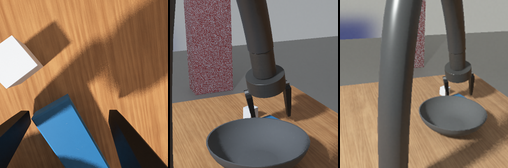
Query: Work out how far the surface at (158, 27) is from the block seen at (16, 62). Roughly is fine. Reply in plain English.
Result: The vector from the surface at (158, 27) to the block seen at (16, 62) has a length of 15cm.
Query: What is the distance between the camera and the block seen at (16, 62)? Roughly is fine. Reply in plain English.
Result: The camera sees the block seen at (16, 62) at a depth of 7cm.
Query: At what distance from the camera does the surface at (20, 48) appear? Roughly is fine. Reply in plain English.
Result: The distance between the lens and the surface at (20, 48) is 7cm.
